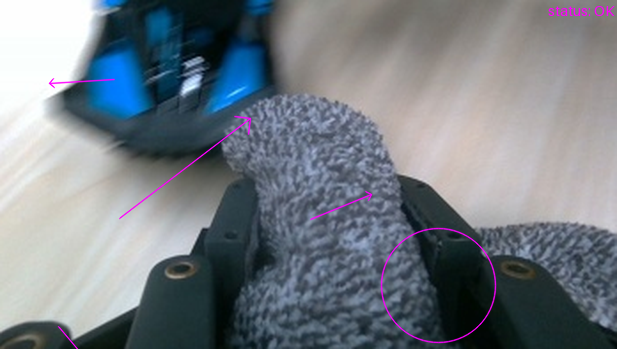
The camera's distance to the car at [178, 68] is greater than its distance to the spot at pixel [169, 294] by 6.3 cm.
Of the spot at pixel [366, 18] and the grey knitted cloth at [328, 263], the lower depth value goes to the grey knitted cloth at [328, 263].
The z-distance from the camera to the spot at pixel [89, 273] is 12.3 cm.
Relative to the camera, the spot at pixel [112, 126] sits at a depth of 10.9 cm.
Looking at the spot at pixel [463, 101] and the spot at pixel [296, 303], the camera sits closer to the spot at pixel [296, 303].
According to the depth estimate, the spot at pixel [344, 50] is 16.9 cm from the camera.
